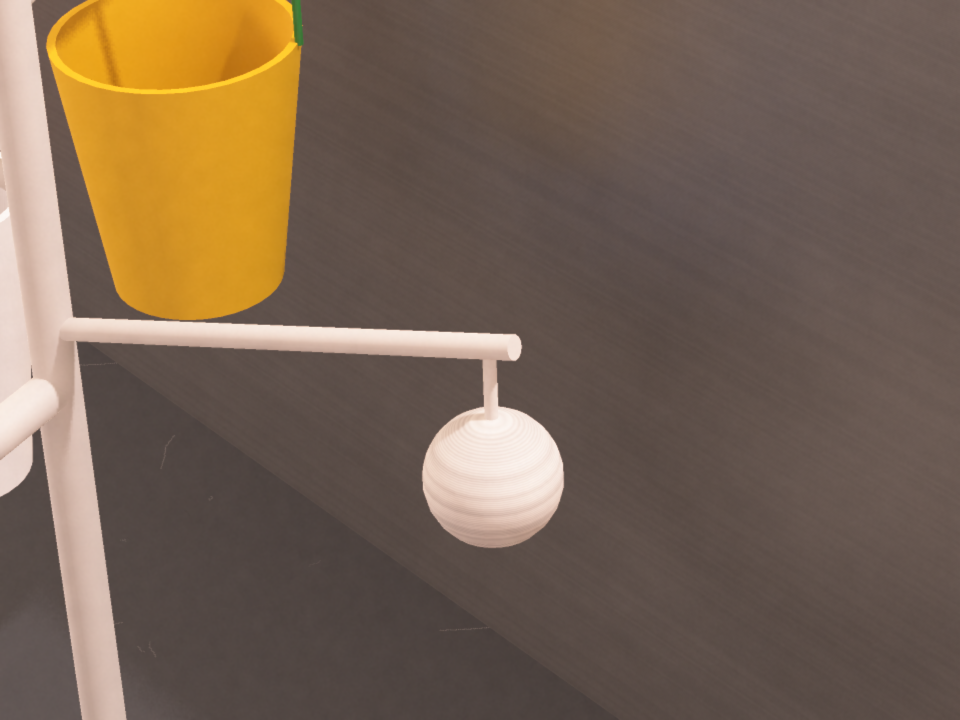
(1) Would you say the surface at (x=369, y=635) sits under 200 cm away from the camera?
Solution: yes
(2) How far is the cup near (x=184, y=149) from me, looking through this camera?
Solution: 91.9 cm
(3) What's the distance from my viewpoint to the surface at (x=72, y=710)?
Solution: 108.0 cm
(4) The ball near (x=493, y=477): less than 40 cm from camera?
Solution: no
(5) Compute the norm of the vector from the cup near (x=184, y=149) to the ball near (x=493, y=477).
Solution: 21.3 cm
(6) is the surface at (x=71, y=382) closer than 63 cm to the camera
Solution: no
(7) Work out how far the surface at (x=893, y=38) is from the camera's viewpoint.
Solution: 80.6 cm
